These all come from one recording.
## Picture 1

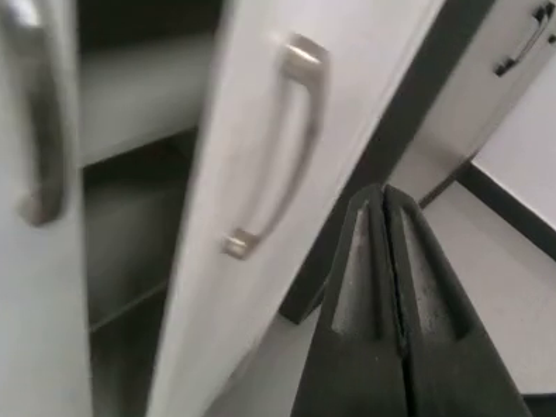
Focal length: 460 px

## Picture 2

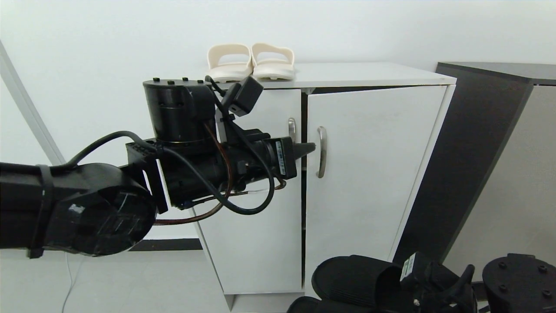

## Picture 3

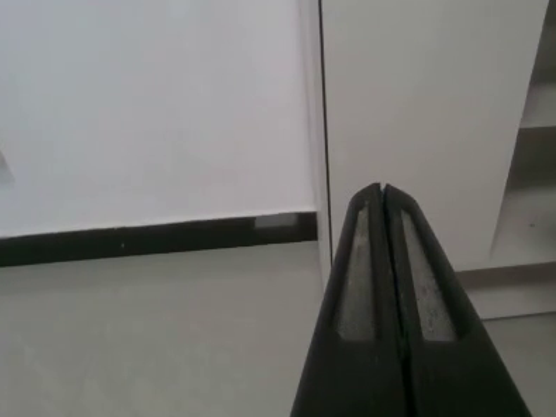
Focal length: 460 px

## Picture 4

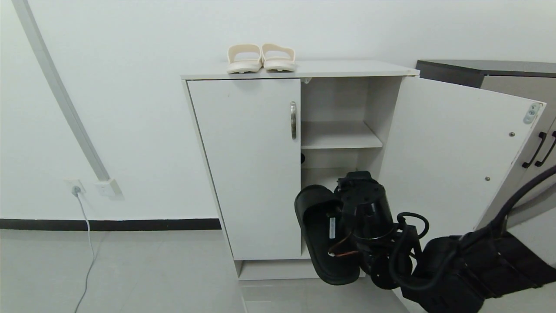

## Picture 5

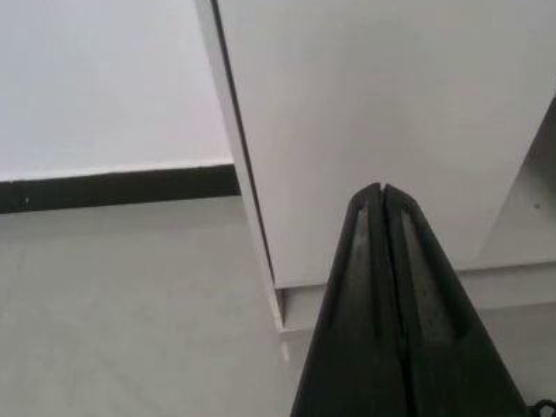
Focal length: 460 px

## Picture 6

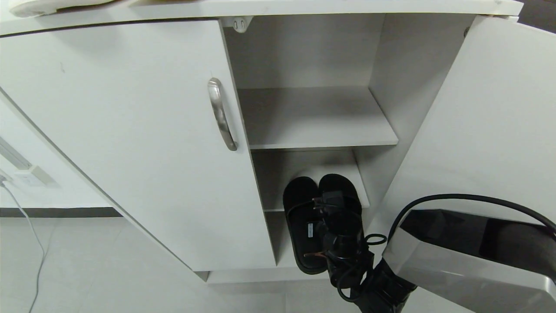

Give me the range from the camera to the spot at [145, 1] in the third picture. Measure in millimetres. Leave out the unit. 708
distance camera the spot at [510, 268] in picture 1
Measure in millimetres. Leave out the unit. 1158
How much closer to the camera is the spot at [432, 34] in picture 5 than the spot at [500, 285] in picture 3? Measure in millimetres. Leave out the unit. 491
